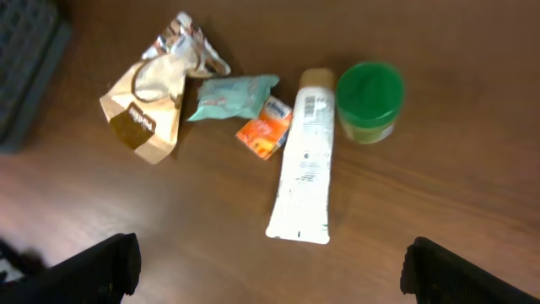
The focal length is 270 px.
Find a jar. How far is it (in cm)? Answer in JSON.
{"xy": [369, 100], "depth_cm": 27.7}
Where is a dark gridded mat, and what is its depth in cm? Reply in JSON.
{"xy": [24, 68], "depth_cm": 54.2}
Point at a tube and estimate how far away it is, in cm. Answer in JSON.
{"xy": [305, 156], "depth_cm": 32.8}
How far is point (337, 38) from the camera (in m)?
0.403
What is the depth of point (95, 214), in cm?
45.5
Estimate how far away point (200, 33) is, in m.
0.469
